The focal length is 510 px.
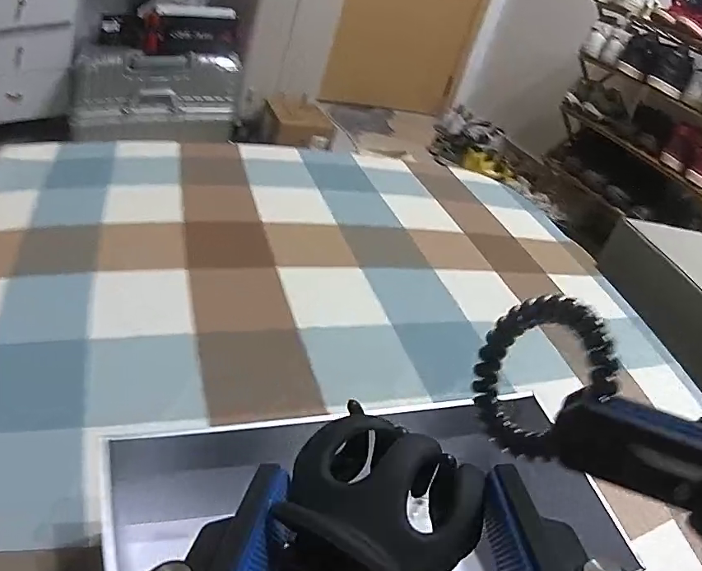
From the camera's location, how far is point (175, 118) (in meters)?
1.27

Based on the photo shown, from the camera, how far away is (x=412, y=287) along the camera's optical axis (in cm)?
37.8

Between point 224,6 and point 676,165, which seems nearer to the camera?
point 676,165

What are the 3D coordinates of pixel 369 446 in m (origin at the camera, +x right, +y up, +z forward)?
(0.004, -0.039, 0.119)

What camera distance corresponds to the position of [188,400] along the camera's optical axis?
24.6 cm

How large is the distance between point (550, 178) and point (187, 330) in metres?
1.70

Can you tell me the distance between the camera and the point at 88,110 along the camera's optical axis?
3.817 ft

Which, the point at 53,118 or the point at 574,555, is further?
the point at 53,118

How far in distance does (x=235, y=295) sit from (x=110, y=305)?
0.08 metres

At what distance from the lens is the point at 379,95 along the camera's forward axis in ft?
7.58

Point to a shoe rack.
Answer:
(675, 96)

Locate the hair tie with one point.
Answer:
(539, 368)

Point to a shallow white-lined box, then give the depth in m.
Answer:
(156, 525), 0.182 m

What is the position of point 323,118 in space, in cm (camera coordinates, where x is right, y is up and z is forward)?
(-8.9, 51.1, 149.0)

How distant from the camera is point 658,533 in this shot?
235 mm

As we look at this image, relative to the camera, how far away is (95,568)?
16.2 cm

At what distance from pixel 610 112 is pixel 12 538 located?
1.77m

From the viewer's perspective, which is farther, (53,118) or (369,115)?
(369,115)

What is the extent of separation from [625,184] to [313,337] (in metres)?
1.52

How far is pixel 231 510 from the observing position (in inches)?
7.63
